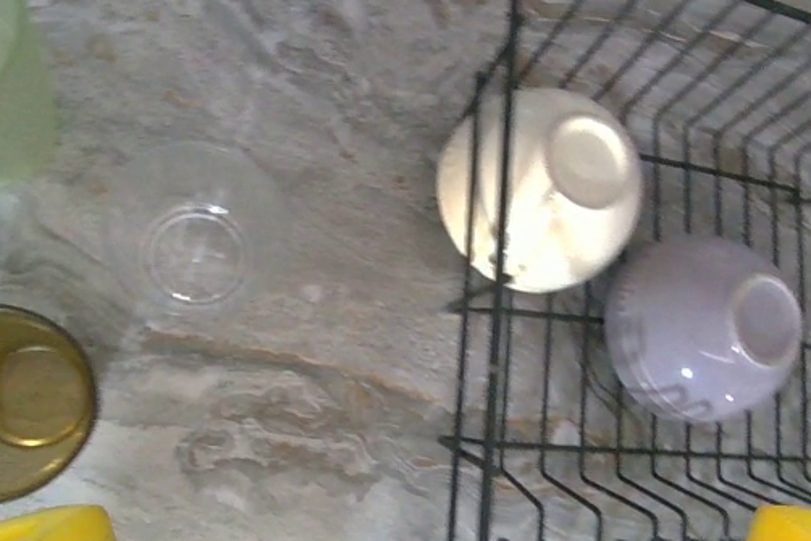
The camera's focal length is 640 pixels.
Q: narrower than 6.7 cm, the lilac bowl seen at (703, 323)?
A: No.
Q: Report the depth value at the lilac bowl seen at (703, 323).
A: About 33.2 cm.
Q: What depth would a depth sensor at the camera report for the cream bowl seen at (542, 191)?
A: About 30.7 cm.
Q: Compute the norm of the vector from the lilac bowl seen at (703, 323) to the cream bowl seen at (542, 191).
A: About 11.4 cm.
